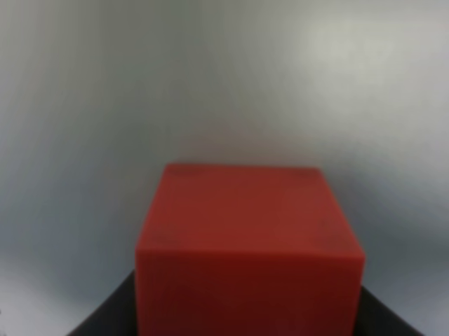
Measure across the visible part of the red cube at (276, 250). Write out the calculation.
Actual span ≈ 4.4 cm
Edge pixels: (135, 250), (361, 250)
Span in pixels = 361 − 135 = 226 px
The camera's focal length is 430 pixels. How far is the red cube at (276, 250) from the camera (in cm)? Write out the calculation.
Depth = focal length × actual span / span in pixels = 430 × 4.4 / 226 = 8.4 cm
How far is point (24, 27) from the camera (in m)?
0.10
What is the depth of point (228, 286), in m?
0.08
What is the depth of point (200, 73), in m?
0.10
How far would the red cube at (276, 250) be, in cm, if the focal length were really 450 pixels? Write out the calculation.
Depth = focal length × actual span / span in pixels = 450 × 4.4 / 226 = 8.8 cm
